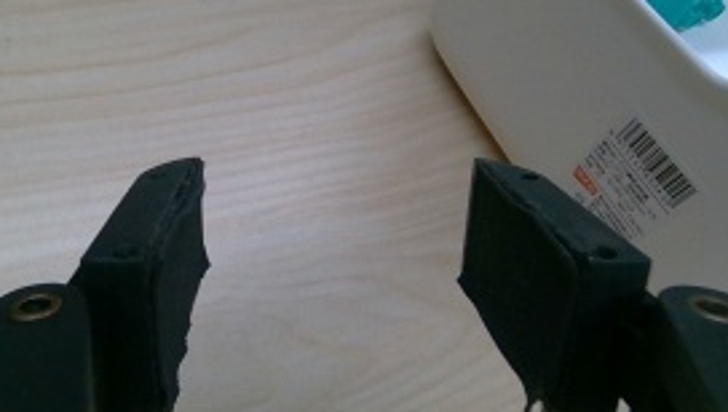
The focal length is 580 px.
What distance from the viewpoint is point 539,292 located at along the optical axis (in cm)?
8.7

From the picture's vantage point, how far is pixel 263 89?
0.222 metres

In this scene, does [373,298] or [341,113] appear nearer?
[373,298]

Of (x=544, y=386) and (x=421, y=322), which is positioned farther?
(x=421, y=322)

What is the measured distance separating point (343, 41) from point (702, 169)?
0.473ft

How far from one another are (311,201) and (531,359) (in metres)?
0.122

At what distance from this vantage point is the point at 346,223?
20.1 cm

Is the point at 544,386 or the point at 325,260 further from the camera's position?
the point at 325,260

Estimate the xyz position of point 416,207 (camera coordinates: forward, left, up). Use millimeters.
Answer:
(212, -18, 0)

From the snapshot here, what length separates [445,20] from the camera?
229mm

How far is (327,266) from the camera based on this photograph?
0.627 feet

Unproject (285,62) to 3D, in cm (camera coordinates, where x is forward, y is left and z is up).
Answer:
(23.2, 3.2, 5.8)

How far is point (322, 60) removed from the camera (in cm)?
23.8

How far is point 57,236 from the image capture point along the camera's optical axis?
172mm

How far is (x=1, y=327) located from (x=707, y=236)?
15.9 centimetres

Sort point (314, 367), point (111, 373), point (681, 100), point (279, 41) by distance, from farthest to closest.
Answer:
point (279, 41) > point (314, 367) > point (681, 100) > point (111, 373)

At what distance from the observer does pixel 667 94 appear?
0.504 feet

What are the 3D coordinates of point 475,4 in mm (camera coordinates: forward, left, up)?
(211, -39, 72)

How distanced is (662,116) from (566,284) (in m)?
0.096

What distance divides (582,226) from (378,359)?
0.352 ft

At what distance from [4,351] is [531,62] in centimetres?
17.4

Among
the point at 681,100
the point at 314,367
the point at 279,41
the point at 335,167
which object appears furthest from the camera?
the point at 279,41

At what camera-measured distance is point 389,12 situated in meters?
0.263
